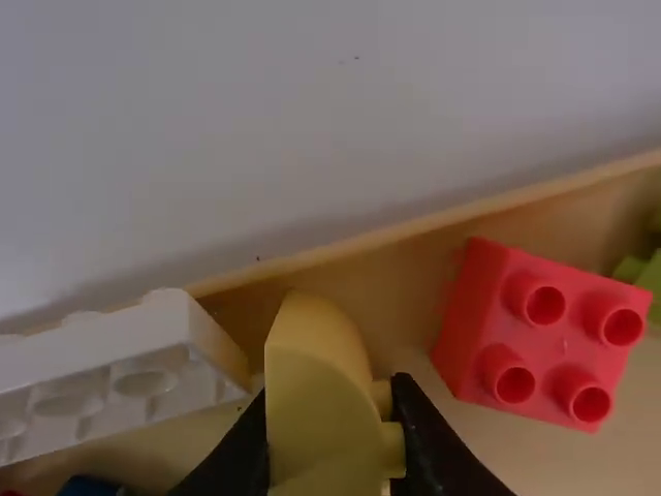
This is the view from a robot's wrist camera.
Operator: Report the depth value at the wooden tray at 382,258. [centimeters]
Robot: 9.5 cm
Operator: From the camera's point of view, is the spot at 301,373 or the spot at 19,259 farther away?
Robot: the spot at 19,259
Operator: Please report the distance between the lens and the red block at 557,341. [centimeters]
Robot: 8.1 cm
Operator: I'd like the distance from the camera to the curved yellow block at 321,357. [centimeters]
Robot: 7.0 cm
